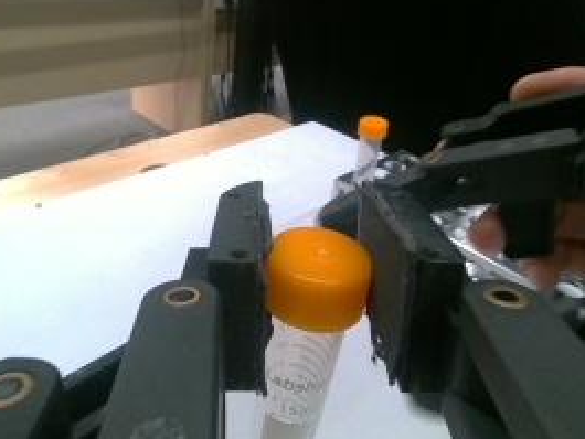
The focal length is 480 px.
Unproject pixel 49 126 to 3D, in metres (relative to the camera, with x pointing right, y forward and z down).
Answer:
(-1.140, 2.169, -0.435)

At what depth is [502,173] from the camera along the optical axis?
0.160 m

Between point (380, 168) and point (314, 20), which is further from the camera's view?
point (314, 20)

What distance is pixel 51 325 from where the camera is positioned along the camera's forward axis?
318mm

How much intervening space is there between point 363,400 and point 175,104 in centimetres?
183.6

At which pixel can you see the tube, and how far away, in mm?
(294, 387), 102 mm

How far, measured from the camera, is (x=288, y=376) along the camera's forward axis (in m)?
0.101

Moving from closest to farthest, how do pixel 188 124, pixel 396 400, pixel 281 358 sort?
pixel 281 358 < pixel 396 400 < pixel 188 124

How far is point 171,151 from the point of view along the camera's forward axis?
605 millimetres

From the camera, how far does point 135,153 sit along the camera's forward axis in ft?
1.932

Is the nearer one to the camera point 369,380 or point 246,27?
point 369,380

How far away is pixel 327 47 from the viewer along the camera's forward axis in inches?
57.13

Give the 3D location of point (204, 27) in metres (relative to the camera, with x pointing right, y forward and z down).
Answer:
(-0.339, 1.802, -0.733)

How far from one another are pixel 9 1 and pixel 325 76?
95.1 centimetres

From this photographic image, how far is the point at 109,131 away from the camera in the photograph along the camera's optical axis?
7.274 feet

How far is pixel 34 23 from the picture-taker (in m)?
1.392

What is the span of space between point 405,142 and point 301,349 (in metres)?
1.300

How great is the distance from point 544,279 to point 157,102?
2.238 m
